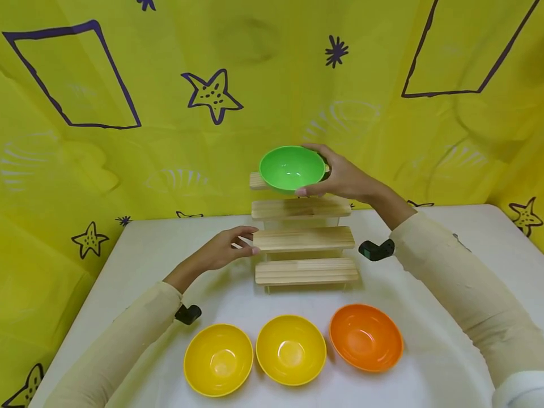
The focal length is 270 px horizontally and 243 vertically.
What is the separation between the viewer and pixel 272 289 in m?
0.561

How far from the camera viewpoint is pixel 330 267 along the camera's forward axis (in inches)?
20.94

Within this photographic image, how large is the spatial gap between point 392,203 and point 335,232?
178 millimetres

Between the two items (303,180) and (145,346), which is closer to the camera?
(145,346)

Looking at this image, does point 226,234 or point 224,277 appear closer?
point 226,234

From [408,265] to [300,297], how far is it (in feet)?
0.772

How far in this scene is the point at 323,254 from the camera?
662 mm

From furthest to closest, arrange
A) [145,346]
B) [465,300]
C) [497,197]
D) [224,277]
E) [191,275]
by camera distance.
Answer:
[497,197] → [224,277] → [191,275] → [145,346] → [465,300]

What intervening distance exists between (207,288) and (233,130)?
375 mm

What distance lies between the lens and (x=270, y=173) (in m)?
0.488

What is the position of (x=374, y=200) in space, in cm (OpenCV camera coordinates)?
(15.4, -0.6, 41.3)

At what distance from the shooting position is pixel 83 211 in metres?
0.624

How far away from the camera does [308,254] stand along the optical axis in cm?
65.9

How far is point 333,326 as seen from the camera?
47.1 centimetres

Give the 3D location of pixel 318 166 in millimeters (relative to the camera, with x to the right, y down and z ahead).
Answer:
(84, -75, 487)

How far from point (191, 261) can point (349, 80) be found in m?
0.439

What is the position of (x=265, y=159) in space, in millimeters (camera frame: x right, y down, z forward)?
(-12, -89, 486)

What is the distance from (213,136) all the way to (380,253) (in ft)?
1.240

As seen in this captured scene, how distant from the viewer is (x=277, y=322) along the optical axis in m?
0.456

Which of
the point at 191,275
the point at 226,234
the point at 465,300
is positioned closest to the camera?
the point at 465,300

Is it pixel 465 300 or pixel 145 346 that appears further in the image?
pixel 145 346

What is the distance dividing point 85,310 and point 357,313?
1.805 feet

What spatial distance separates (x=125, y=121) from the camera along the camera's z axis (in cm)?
48.1
